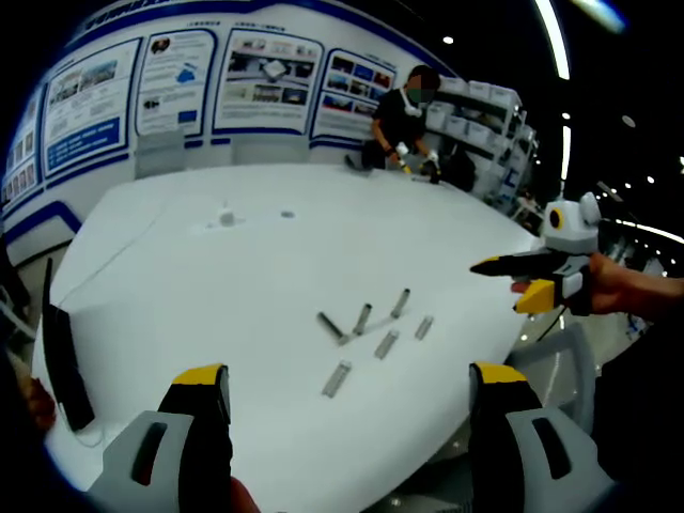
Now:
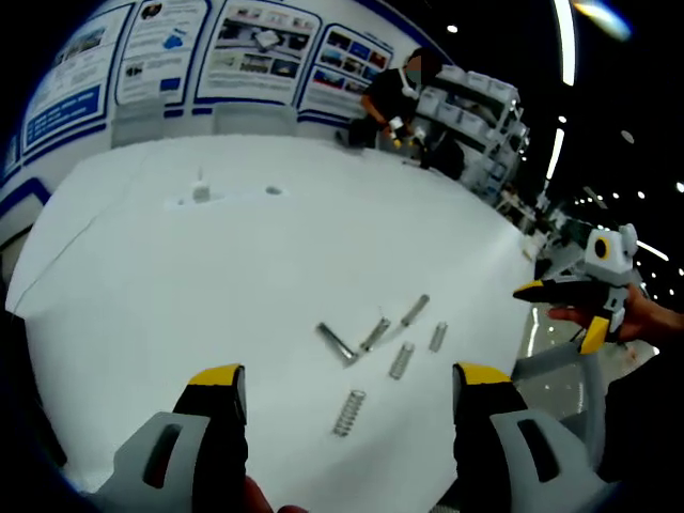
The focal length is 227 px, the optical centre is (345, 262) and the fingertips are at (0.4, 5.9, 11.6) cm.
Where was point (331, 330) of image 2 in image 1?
[328, 318]
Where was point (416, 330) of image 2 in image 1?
[403, 321]
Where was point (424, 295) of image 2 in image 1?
[407, 288]
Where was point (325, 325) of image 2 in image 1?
[323, 314]
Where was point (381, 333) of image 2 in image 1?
[366, 318]
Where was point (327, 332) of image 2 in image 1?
[325, 320]
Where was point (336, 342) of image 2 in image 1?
[332, 327]
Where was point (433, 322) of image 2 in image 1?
[420, 314]
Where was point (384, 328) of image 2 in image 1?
[368, 313]
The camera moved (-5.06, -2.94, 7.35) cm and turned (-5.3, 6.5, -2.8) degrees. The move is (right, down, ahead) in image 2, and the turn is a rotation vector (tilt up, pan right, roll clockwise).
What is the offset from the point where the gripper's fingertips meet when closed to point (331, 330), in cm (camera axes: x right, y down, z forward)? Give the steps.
Match in image 1: (328, 318)
Lens distortion: small
With the camera's turn undone = (328, 318) rotated by (5.3, -6.5, 2.8) degrees = (300, 295)
Shift in y = 295 − 330 = -35 px
Pixels from centre = 295 − 262 = 33 px
Depth = (focal length × move down − pixels from centre × move ahead) ÷ shift = (227 × (-2.94) − 33 × 7.35) ÷ (-35) = (-667.38 − 242.55) ÷ (-35) = -909.93 ÷ (-35) = 26.0 cm
Right of the camera ≈ -1.7 cm
Down from the camera ≈ 8.0 cm
Offset = (right, down, depth) − fingertips = (-1.7, 8.0, 26.0) − (0.4, 5.9, 11.6) = (-2.1, 2.1, 14.4) cm
Between the fingers? no
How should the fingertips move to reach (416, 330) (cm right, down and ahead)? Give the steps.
Match in image 1: (403, 321)
Lens distortion: small
With the camera's turn undone = (403, 321) rotated by (5.3, -6.5, 2.8) degrees = (373, 300)
Shift in x = 373 − 416 = -43 px
Pixels from centre = 373 − 345 = 28 px
Depth = (focal length × move right − pixels from centre × move ahead) ÷ shift = (227 × (-5.06) − 28 × 7.35) ÷ (-43) = (-1148.62 − 205.8) ÷ (-43) = -1354.42 ÷ (-43) = 31.5 cm
Right of the camera ≈ 10.5 cm
Down from the camera ≈ 10.2 cm
Offset = (right, down, depth) − fingertips = (10.5, 10.2, 31.5) − (0.4, 5.9, 11.6) = (10.1, 4.3, 19.9) cm
Between the fingers? no
